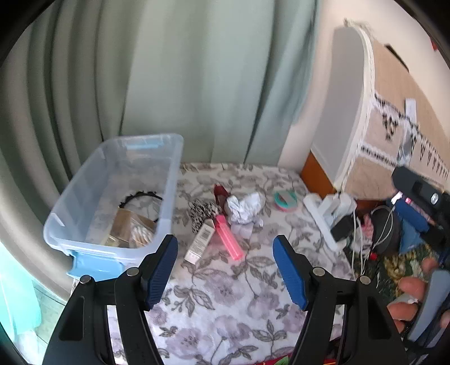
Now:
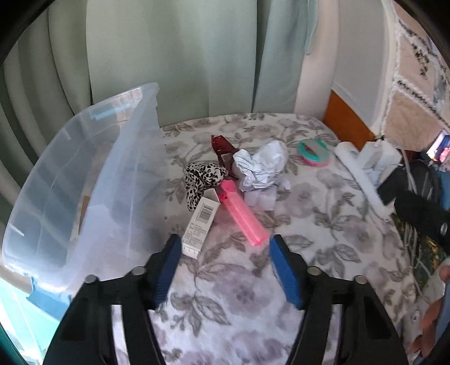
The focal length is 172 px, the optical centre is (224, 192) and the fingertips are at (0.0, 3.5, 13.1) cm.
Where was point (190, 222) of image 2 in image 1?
[195, 238]
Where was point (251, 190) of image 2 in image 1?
[235, 224]
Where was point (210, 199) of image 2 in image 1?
[209, 226]
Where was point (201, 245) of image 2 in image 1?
[201, 254]
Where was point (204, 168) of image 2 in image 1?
[207, 205]
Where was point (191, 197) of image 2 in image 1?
[196, 223]
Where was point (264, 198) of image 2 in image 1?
[244, 230]
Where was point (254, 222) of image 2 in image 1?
[236, 244]
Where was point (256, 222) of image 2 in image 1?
[237, 245]
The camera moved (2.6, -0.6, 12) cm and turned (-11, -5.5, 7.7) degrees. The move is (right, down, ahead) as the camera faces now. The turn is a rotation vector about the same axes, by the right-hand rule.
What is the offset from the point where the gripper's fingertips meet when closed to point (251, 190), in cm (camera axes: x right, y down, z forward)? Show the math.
In image 1: (235, 224)
Lens distortion: small
Without the rotation = (235, 224) rotated by (11, 5.5, -7.7) degrees = (253, 188)
Disparity in x = 253 − 251 = 2 px, too small to triangulate
Depth by eye ≈ 26.0 cm
Right of the camera = (x − centre x) × depth / focal length = (251 − 224) × 26.0 / 172 = 4.1 cm
Down from the camera = (y − centre y) × depth / focal length = (190 − 192) × 26.0 / 172 = -0.3 cm
Offset = (right, down, depth) − fingertips = (4.1, -0.3, 26.0) − (0.0, 3.5, 13.1) = (4.1, -3.8, 12.9) cm
Would the fingertips close on that exact spot? no
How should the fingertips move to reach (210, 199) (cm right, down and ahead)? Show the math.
In image 1: (209, 226)
Lens distortion: small
Without the rotation = (209, 226) rotated by (11, 5.5, -7.7) degrees = (228, 193)
Disparity in x = 228 − 210 = 18 px
Pixels from centre = 228 − 224 = 4 px
Depth = (focal length × move right − pixels from centre × move ahead) / disparity = (172 × 2.6 − 4 × 12) / 18 = (447.2 − 48) / 18 = 399.2 / 18 = 22.2 cm
Right of the camera = (x − centre x) × depth / focal length = (210 − 224) × 22.2 / 172 = -1.8 cm
Down from the camera = (y − centre y) × depth / focal length = (199 − 192) × 22.2 / 172 = 0.9 cm
Offset = (right, down, depth) − fingertips = (-1.8, 0.9, 22.2) − (0.0, 3.5, 13.1) = (-1.8, -2.6, 9.1) cm
Would the fingertips close on that exact spot? no
